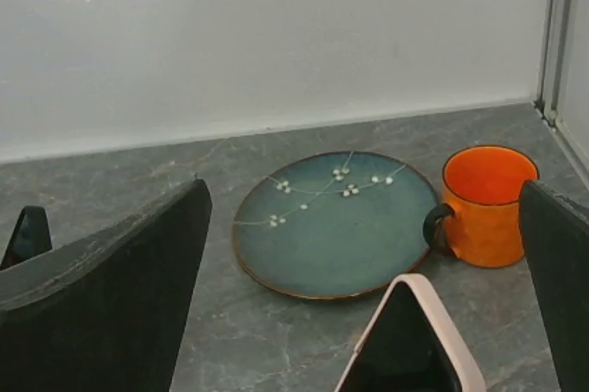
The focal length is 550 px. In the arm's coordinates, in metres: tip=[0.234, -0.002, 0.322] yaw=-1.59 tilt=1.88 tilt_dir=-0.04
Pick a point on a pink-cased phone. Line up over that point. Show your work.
Pink-cased phone: pixel (400, 388)
Where the gripper would land: below the image
Error right in the image ≈ 0.004 m
Error up in the image ≈ 0.035 m
Image right, in the arm's axes = (cos(yaw), sin(yaw)) = (cos(-1.59), sin(-1.59)) = (-0.019, -1.000)
Image up, in the arm's axes = (-sin(yaw), cos(yaw)) = (1.000, -0.019)
Move = error right × image right + error up × image up = 0.004 × (-0.019, -1.000) + 0.035 × (1.000, -0.019) = (0.035, -0.005) m
Target = tip + move = (0.234, -0.002) + (0.035, -0.005) = (0.269, -0.007) m
Distance to move = √(0.035² + (-0.005)²) = 0.035 m
Lined up already (within 0.02 m)? 0.035 ≥ 0.02, so no
